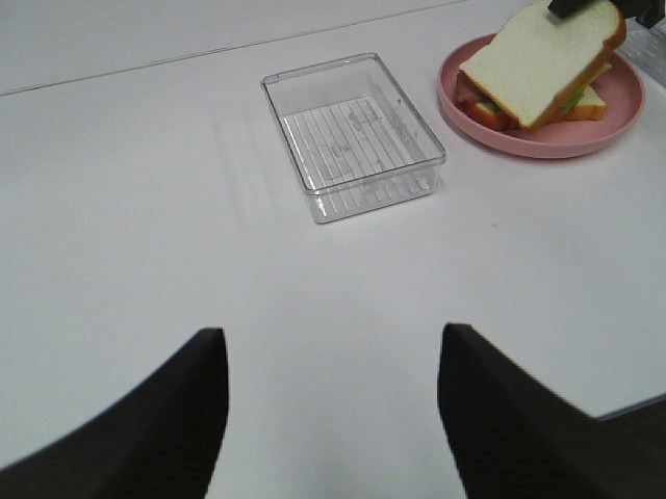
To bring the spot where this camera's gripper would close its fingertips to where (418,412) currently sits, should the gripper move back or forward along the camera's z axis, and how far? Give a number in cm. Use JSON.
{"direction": "forward", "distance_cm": 23.4}

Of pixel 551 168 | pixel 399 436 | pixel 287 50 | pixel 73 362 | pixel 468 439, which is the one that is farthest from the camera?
pixel 287 50

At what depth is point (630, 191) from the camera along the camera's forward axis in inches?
19.00

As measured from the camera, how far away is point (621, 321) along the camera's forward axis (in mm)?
395

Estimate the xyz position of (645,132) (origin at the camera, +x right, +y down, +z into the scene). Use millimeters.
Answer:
(324, -97, 535)

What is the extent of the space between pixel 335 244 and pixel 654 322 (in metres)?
0.256

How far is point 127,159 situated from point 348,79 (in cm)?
25.7

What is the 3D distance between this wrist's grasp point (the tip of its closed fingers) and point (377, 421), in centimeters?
25.5

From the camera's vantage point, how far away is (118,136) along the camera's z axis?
578 mm

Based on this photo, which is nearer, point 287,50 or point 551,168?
point 551,168

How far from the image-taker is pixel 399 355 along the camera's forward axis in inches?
15.14

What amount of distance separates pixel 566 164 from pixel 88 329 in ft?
1.511

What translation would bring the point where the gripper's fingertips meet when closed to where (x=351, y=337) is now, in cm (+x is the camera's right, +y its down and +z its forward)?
(1.6, 5.4, 27.6)

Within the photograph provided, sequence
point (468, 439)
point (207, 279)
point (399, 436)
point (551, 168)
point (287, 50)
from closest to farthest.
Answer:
point (468, 439) → point (399, 436) → point (207, 279) → point (551, 168) → point (287, 50)

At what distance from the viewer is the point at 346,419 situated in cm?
35.5

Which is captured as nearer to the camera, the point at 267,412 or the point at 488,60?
the point at 267,412

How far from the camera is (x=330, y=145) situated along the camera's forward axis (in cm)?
55.1

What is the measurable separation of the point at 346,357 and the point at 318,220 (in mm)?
141

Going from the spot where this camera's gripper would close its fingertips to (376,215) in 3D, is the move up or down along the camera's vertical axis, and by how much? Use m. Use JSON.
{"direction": "up", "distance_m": 0.042}

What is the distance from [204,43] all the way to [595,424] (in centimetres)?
71.7

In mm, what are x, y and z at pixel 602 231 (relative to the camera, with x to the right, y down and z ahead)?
(237, 4, 454)

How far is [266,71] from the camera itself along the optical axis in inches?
25.65

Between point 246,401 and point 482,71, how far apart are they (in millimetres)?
398

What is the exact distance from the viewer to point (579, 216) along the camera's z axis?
46.6 centimetres

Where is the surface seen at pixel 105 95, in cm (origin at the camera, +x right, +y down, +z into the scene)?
(-27.5, -16.1, 63.3)

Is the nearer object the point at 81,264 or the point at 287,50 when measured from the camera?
the point at 81,264

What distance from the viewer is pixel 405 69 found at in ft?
2.095
